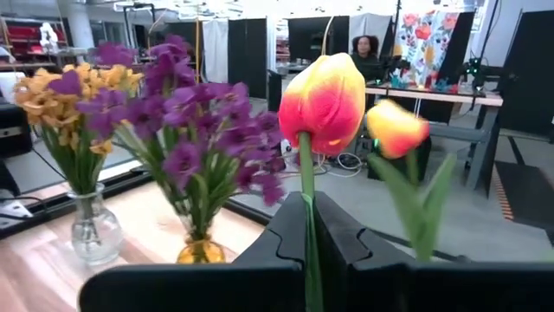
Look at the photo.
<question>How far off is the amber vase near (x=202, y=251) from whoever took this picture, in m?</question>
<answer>Approx. 0.354 meters</answer>
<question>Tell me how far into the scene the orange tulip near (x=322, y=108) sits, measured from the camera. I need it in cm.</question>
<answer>Approx. 10.5 centimeters</answer>
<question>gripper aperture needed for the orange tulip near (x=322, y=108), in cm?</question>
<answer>Approx. 3.3 centimeters</answer>
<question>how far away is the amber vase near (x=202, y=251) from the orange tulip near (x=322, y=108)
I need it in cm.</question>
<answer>Approx. 30.7 centimeters</answer>
